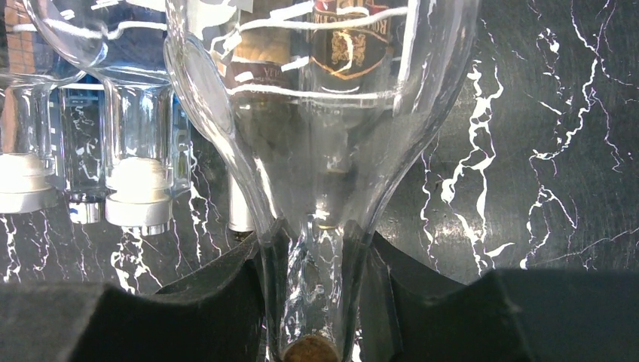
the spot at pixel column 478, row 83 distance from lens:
260 mm
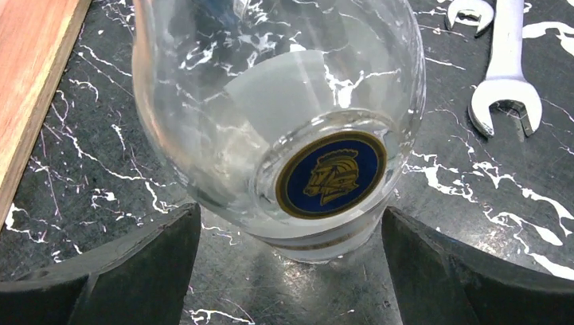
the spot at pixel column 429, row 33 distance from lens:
259 mm
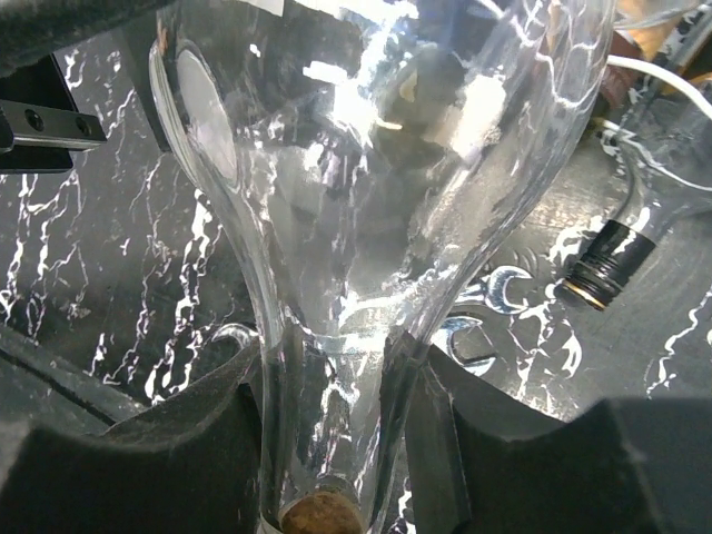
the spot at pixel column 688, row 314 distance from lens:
309 mm
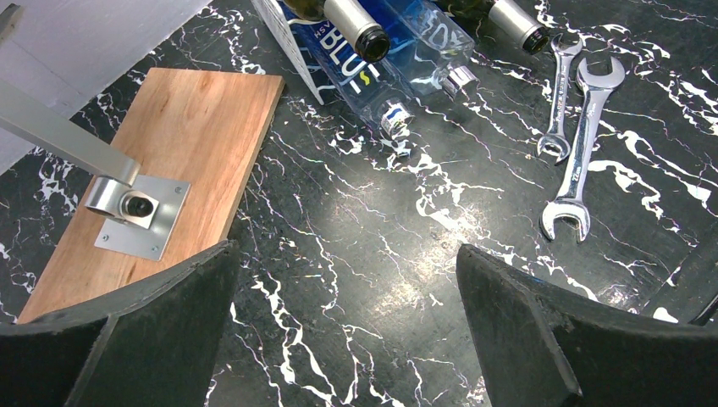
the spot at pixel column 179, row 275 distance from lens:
104 mm
